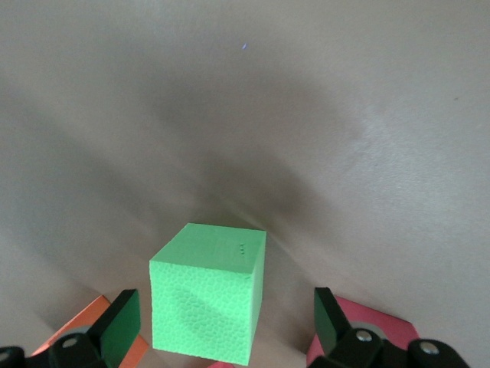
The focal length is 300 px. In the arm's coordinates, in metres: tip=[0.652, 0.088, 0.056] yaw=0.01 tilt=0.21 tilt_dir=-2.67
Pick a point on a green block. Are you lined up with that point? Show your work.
Green block: at (207, 275)
Spot straight below the gripper: (227, 293)
Gap right in the image ~ -0.010 m
Gap up in the image ~ 0.012 m
Image right, in the arm's axes = (cos(yaw), sin(yaw)) = (cos(0.01), sin(0.01)) = (1.000, 0.010)
Image up, in the arm's axes = (-sin(yaw), cos(yaw)) = (-0.010, 1.000)
Move = gap right * image right + gap up * image up = -0.010 * (1.000, 0.010) + 0.012 * (-0.010, 1.000) = (-0.010, 0.012) m
New position = tip + move = (0.652, 0.088) + (-0.010, 0.012) = (0.642, 0.100) m
Length of the move = sqrt((-0.010)**2 + 0.012**2) = 0.016 m
Lined up (within 0.02 m)? 0.016 < 0.02, so yes
